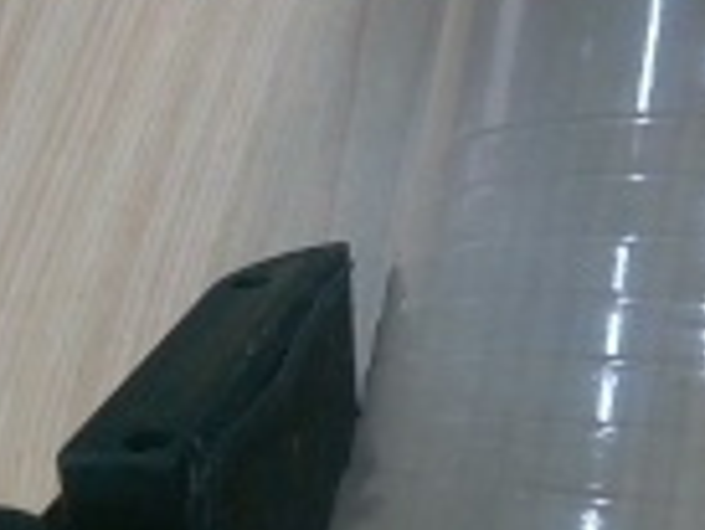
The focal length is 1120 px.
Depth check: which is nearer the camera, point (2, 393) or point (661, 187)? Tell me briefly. Of point (2, 393) and point (661, 187), the one in front from the camera's view is point (661, 187).
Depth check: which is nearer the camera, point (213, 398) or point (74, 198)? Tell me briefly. Of point (213, 398) and point (74, 198), the one in front from the camera's view is point (213, 398).
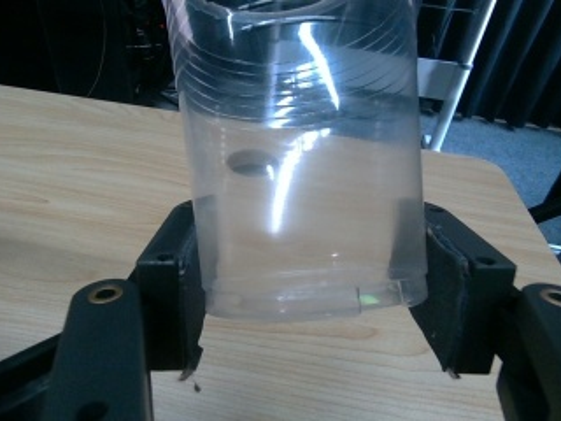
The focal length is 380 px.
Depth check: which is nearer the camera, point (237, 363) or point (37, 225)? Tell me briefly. Of point (237, 363) and point (37, 225), the one in front from the camera's view is point (237, 363).
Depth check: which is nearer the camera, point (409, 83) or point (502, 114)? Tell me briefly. Of point (409, 83) and point (502, 114), the one in front from the camera's view is point (409, 83).
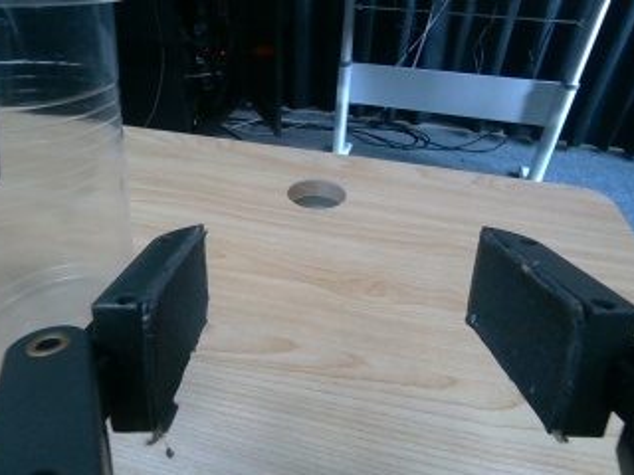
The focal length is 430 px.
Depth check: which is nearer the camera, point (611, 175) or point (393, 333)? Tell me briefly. Of point (611, 175) and point (393, 333), the one in front from the camera's view is point (393, 333).
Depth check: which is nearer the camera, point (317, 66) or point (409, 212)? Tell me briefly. Of point (317, 66) and point (409, 212), the one in front from the camera's view is point (409, 212).
